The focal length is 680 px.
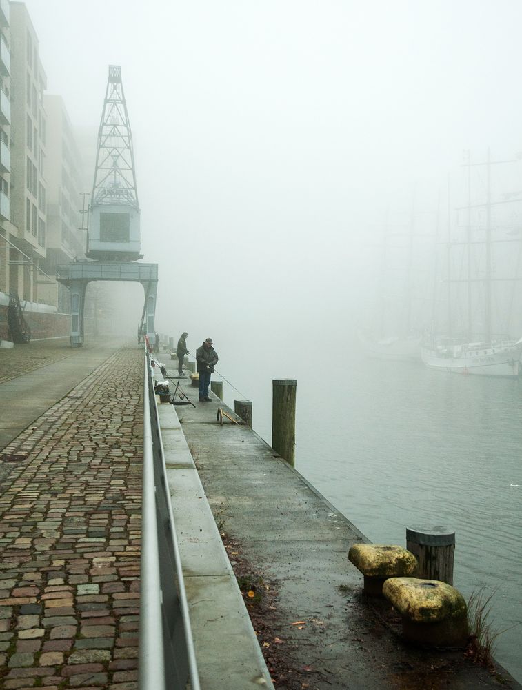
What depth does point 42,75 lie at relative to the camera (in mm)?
59250

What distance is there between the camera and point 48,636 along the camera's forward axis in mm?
4141

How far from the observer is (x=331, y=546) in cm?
672

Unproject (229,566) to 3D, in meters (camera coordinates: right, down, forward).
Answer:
(-0.25, 1.73, 5.30)

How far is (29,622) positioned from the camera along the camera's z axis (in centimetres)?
432

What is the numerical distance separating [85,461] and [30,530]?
306 cm

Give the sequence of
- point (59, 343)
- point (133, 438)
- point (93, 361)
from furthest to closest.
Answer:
point (59, 343) > point (93, 361) > point (133, 438)

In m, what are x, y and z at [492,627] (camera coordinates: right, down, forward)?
(3.16, 3.86, 9.24)

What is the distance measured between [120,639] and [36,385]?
1587 centimetres

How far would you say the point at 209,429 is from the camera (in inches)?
556

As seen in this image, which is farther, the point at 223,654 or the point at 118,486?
the point at 118,486

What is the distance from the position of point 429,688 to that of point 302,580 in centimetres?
175

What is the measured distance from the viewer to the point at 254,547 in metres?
6.65

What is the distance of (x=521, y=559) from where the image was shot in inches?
509

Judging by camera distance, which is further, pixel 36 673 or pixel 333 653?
pixel 333 653

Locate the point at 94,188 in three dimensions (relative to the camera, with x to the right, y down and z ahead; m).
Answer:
(-13.20, -12.36, 53.50)

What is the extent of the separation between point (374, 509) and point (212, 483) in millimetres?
8676

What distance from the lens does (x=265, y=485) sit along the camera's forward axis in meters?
9.37

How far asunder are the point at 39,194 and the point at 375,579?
2246 inches

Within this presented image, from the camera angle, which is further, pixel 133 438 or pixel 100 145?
pixel 100 145

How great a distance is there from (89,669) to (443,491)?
16.6 metres

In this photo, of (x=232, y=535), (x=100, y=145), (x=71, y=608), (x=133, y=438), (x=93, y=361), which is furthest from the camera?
(x=100, y=145)

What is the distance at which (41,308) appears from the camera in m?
53.1
